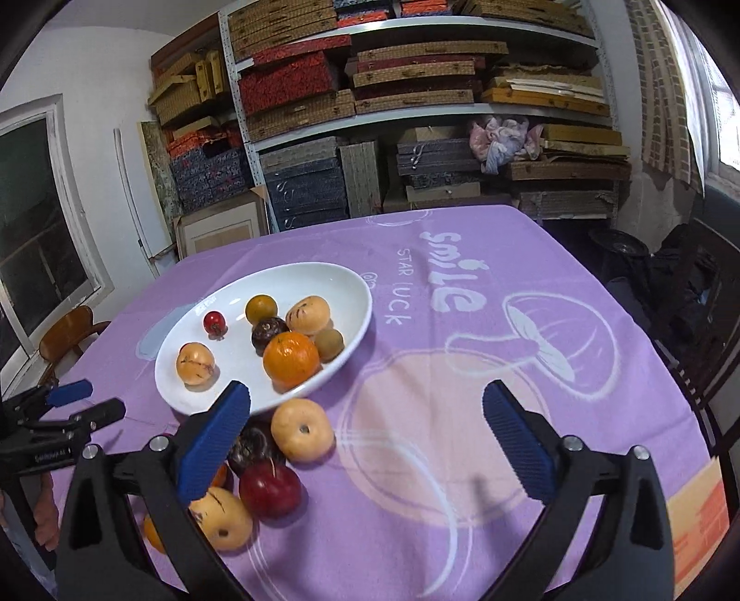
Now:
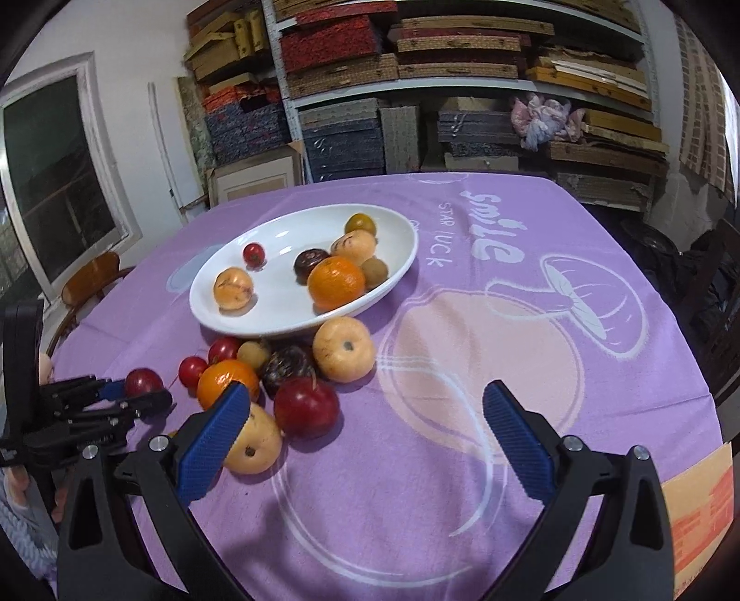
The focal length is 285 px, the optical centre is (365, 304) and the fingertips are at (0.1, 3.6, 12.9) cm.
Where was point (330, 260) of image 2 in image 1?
[282, 338]
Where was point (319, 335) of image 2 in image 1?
[275, 420]
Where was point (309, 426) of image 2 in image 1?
[274, 509]
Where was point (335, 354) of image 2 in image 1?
[292, 438]
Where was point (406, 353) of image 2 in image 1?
[365, 427]
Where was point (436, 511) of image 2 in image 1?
[402, 577]
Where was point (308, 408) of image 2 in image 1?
[270, 494]
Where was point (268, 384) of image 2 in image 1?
[234, 465]
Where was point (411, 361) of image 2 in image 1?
[370, 435]
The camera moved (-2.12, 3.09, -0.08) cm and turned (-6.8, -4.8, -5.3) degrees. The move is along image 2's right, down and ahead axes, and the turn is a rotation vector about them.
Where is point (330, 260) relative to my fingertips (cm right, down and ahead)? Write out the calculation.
Match in image 1: (282, 338)
Lens distortion: small
Without the rotation = (282, 338) rotated by (6.8, 4.8, 5.3) degrees = (307, 297)
Shift in y = 297 - 260 = 37 px
Pixels from centre = 297 - 304 = -7 px
Depth = (focal length * move down - pixels from centre * move ahead) / shift = (285 * 3.09 - (-7) * (-0.08)) / 37 = (880.65 - 0.56) / 37 = 880.09 / 37 = 23.8 cm
Right of the camera = (x - centre x) * depth / focal length = (330 - 365) * 23.8 / 285 = -2.9 cm
Down from the camera = (y - centre y) * depth / focal length = (260 - 304) * 23.8 / 285 = -3.7 cm
Offset = (right, down, depth) - fingertips = (-2.9, -3.7, 23.8) - (0.1, 3.6, 12.9) = (-3.0, -7.3, 10.9) cm
If I closed now, would that point be between the fingertips? no
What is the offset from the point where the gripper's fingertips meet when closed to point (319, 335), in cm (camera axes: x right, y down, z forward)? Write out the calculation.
Match in image 1: (275, 420)
Lens distortion: too large to triangulate
Estimated depth ~ 19.2 cm
Right of the camera = (x - centre x) * depth / focal length = (319 - 365) * 19.2 / 285 = -3.1 cm
Down from the camera = (y - centre y) * depth / focal length = (335 - 304) * 19.2 / 285 = 2.1 cm
Offset = (right, down, depth) - fingertips = (-3.1, 2.1, 19.2) - (0.1, 3.6, 12.9) = (-3.2, -1.5, 6.3) cm
If I closed now, would that point be between the fingertips? no
